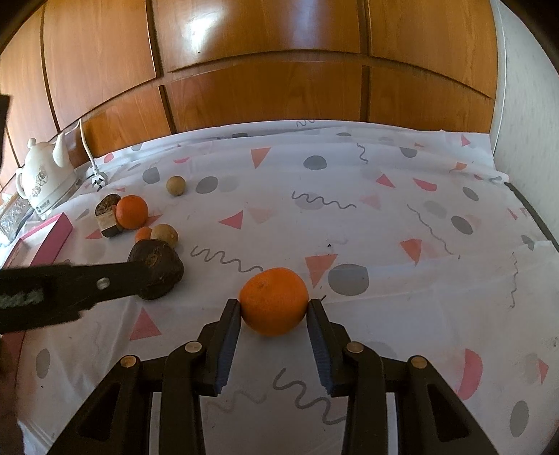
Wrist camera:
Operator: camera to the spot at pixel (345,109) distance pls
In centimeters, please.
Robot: approximately 37.1 centimeters
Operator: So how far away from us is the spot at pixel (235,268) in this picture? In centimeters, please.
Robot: approximately 16.4 centimeters
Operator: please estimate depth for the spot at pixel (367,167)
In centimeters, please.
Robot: approximately 26.6 centimeters
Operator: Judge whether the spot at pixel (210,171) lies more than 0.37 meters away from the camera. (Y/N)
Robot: N
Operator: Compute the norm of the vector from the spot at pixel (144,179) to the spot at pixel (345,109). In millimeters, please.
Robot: approximately 370 millimeters
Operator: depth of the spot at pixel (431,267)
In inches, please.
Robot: approximately 5.8 inches
